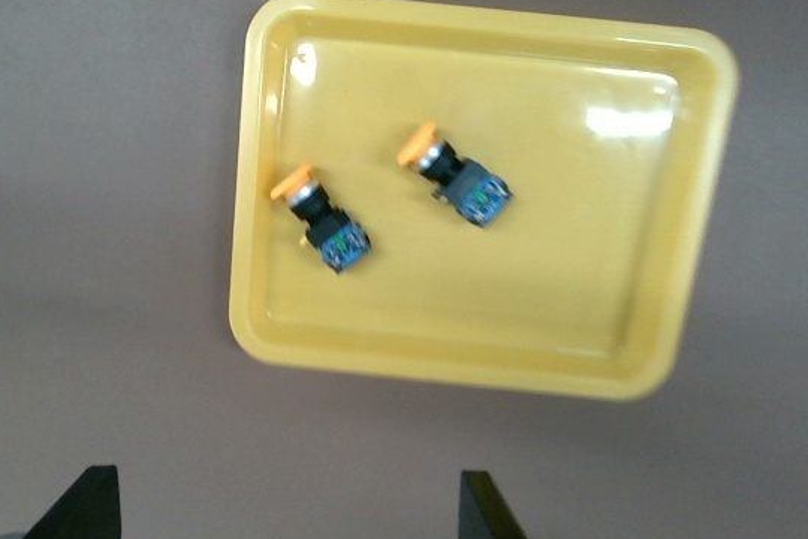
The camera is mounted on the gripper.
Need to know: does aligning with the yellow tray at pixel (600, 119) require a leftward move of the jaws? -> No.
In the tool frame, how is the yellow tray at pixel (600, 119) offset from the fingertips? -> 21.0 centimetres to the right / 14.1 centimetres up / 27.5 centimetres forward.
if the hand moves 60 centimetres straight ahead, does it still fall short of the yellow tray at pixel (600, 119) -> No.
